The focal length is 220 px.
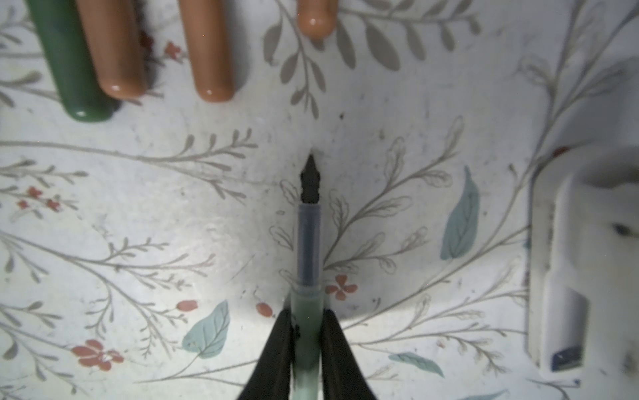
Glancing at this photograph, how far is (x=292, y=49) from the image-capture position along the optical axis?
0.062 meters

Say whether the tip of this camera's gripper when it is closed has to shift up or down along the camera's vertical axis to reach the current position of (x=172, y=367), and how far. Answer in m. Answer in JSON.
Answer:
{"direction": "down", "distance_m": 0.023}

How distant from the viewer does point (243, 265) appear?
0.086 metres

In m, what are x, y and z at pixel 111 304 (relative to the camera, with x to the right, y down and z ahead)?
(-0.079, 0.040, 0.089)

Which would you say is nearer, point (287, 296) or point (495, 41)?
point (495, 41)

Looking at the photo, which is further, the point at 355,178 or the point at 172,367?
the point at 172,367

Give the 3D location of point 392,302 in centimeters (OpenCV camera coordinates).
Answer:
(3.6, 4.2, 9.6)

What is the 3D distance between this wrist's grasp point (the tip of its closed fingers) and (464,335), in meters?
0.075

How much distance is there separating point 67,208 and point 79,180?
0.46 inches

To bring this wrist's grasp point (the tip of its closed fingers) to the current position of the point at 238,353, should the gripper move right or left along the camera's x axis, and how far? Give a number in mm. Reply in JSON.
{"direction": "left", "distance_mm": 33}

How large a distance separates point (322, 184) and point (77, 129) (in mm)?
75

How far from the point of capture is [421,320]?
0.101m

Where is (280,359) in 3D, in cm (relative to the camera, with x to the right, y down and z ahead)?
(-0.9, 4.6, 6.8)

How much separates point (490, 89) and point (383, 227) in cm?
5.2

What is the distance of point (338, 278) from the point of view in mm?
90

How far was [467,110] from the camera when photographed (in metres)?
0.070

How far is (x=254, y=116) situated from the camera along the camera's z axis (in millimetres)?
67

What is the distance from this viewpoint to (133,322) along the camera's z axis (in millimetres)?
93

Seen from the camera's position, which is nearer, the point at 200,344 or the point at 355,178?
the point at 355,178

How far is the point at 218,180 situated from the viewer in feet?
0.243

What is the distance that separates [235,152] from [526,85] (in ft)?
0.303

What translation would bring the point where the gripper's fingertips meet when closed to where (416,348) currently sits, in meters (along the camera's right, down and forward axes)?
(0.051, 0.017, 0.012)

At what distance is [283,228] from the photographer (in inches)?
3.19

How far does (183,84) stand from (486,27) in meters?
0.087

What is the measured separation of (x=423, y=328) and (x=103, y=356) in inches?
5.65
